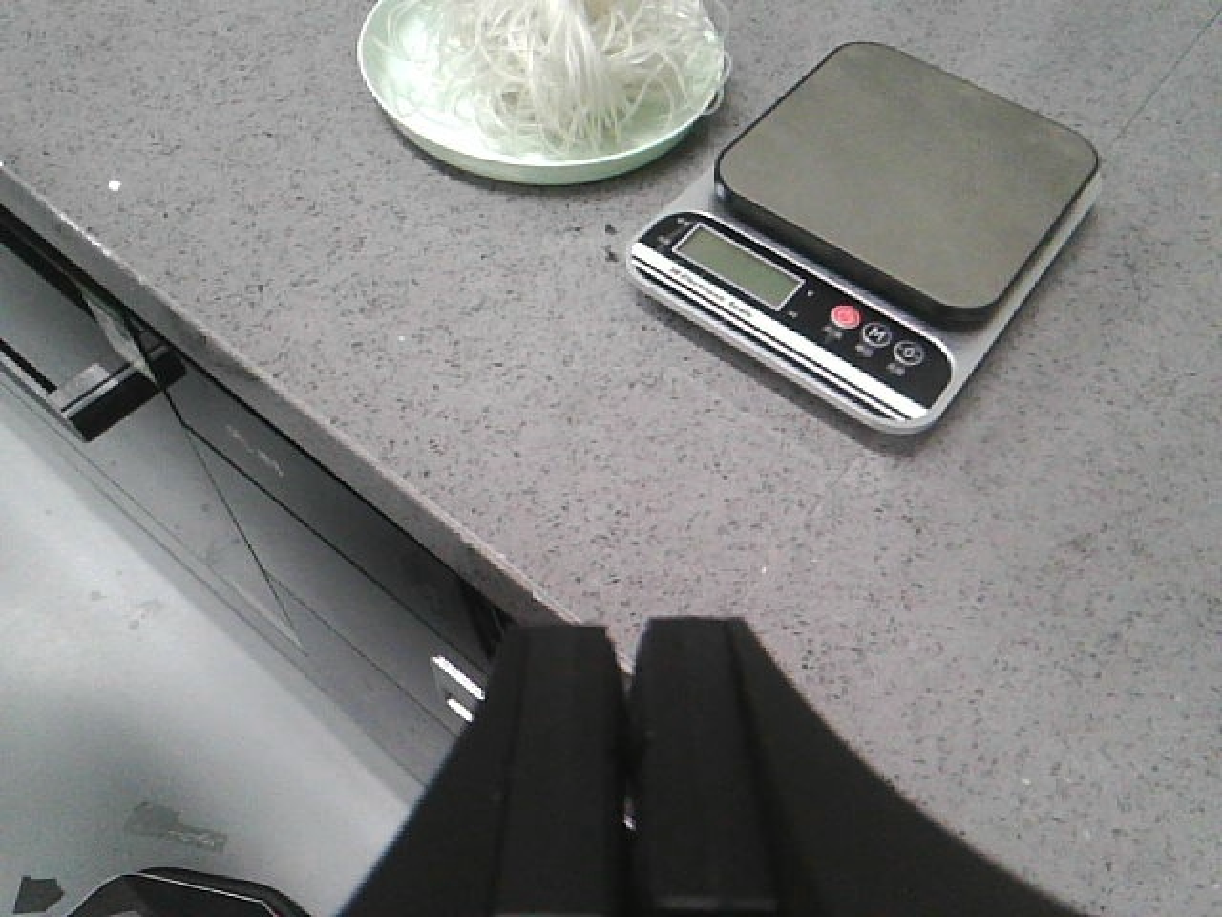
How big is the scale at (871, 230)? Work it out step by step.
Physical span: about 14.1 cm
Opposite edges: (746, 130), (1010, 318)
Apparent span = sqrt((1010 - 746)^2 + (318 - 130)^2) = 324 px
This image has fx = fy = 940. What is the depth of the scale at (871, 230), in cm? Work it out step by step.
Distance = focal length * physical span / apparent span = 940 * 14.1 / 324 = 40.9 cm
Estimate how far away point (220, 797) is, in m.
1.07
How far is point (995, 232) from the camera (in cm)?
39.9
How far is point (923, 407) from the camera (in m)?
0.36
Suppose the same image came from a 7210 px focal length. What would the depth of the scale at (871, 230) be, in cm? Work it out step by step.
Distance = focal length * physical span / apparent span = 7210 * 14.1 / 324 = 313.8 cm
